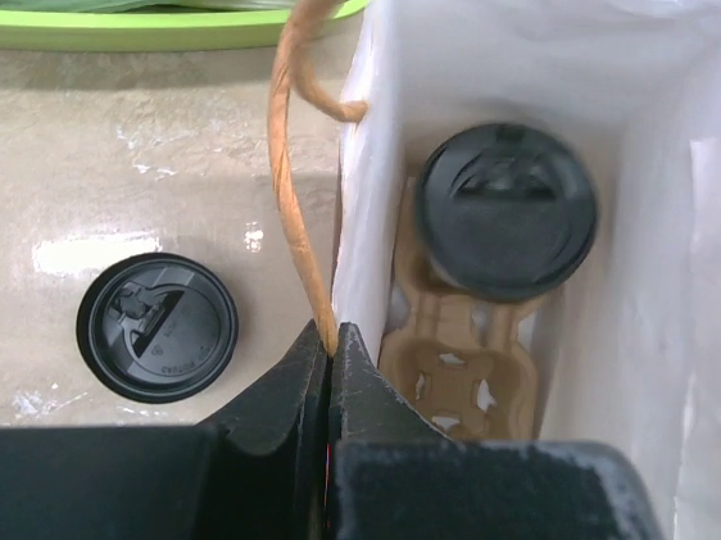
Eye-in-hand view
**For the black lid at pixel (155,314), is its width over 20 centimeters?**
Nope.

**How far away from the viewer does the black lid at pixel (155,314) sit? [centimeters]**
Approx. 31.8 centimeters.

